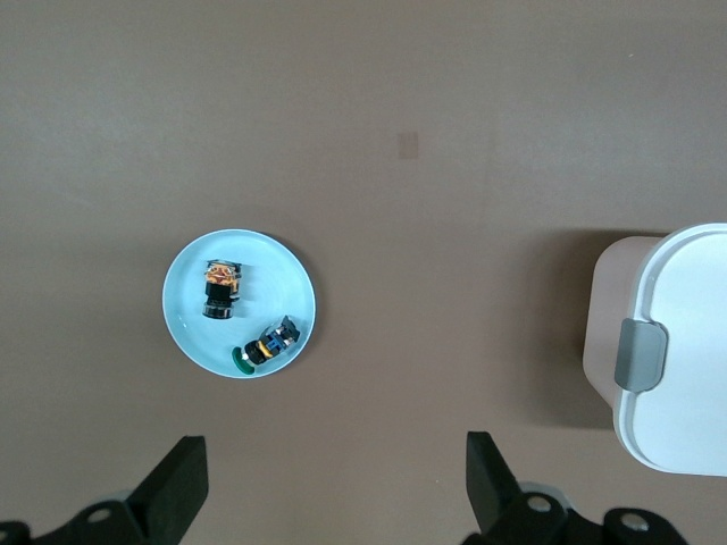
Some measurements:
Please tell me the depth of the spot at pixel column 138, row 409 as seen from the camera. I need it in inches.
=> Somewhere near 22.7 inches.
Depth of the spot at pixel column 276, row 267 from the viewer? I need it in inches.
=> The spot at pixel column 276, row 267 sits about 21.1 inches away.
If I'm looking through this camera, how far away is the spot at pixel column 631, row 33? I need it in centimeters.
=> Estimated at 47.9 centimeters.
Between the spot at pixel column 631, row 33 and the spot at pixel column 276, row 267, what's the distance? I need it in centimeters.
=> I get 47.8 centimeters.
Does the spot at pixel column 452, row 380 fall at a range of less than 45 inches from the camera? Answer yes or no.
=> Yes.
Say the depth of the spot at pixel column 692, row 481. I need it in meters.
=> The depth is 0.572 meters.
